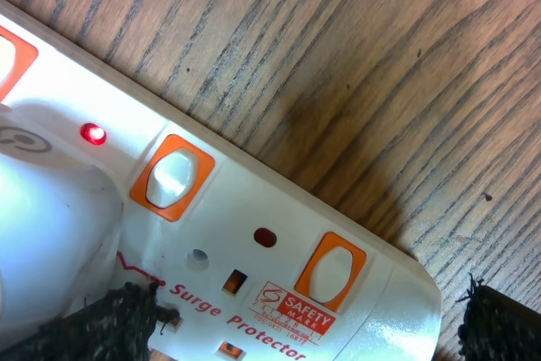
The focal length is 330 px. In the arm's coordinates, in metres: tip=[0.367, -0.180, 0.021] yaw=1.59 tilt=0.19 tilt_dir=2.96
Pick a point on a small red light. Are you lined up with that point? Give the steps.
Small red light: pixel (91, 133)
Where the gripper would land: (309, 289)
Offset right in the picture: about -0.060 m
Offset up in the picture: about 0.047 m
Picture right, in the arm's axes = (cos(yaw), sin(yaw)) = (cos(1.59), sin(1.59)) = (-0.019, 1.000)
Picture up, in the arm's axes = (-sin(yaw), cos(yaw)) = (-1.000, -0.019)
Move = offset right * picture right + offset up * picture up = -0.060 * (-0.019, 1.000) + 0.047 * (-1.000, -0.019) = (-0.046, -0.061) m
Goal = tip + move = (0.367, -0.180) + (-0.046, -0.061) = (0.321, -0.241) m
Distance to move = sqrt((-0.046)^2 + (-0.061)^2) = 0.076 m
Lined up (within 0.02 m)? 0.076 >= 0.02, so no
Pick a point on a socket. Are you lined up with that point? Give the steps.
Socket: pixel (294, 255)
Where the gripper would land: (309, 289)
Offset right in the picture: about -0.004 m
Offset up in the picture: about 0.010 m
Picture right, in the arm's axes = (cos(yaw), sin(yaw)) = (cos(1.59), sin(1.59)) = (-0.019, 1.000)
Picture up, in the arm's axes = (-sin(yaw), cos(yaw)) = (-1.000, -0.019)
Move = offset right * picture right + offset up * picture up = -0.004 * (-0.019, 1.000) + 0.010 * (-1.000, -0.019) = (-0.010, -0.004) m
Goal = tip + move = (0.367, -0.180) + (-0.010, -0.004) = (0.357, -0.184) m
Distance to move = sqrt((-0.010)^2 + (-0.004)^2) = 0.011 m
Lined up (within 0.02 m)? 0.011 < 0.02, so yes
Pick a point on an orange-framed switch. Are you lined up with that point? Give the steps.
Orange-framed switch: pixel (173, 177)
Where the gripper would land: (309, 289)
Offset right in the picture: about -0.039 m
Offset up in the picture: about 0.035 m
Picture right, in the arm's axes = (cos(yaw), sin(yaw)) = (cos(1.59), sin(1.59)) = (-0.019, 1.000)
Picture up, in the arm's axes = (-sin(yaw), cos(yaw)) = (-1.000, -0.019)
Move = offset right * picture right + offset up * picture up = -0.039 * (-0.019, 1.000) + 0.035 * (-1.000, -0.019) = (-0.034, -0.040) m
Goal = tip + move = (0.367, -0.180) + (-0.034, -0.040) = (0.333, -0.220) m
Distance to move = sqrt((-0.034)^2 + (-0.040)^2) = 0.052 m
Lined up (within 0.02 m)? 0.052 >= 0.02, so no
